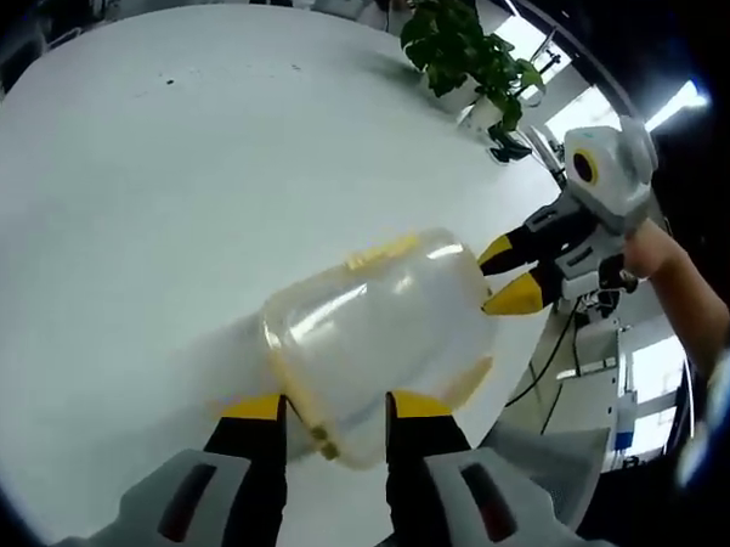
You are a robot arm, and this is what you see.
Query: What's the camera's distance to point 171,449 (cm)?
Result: Around 10.8 centimetres.
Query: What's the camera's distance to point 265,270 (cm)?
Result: Around 19.3 centimetres.
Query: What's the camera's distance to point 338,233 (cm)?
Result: Around 24.0 centimetres.
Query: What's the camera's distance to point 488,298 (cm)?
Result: Around 20.1 centimetres.
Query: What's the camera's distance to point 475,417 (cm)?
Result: Around 24.8 centimetres.
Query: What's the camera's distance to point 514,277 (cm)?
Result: Around 38.4 centimetres.
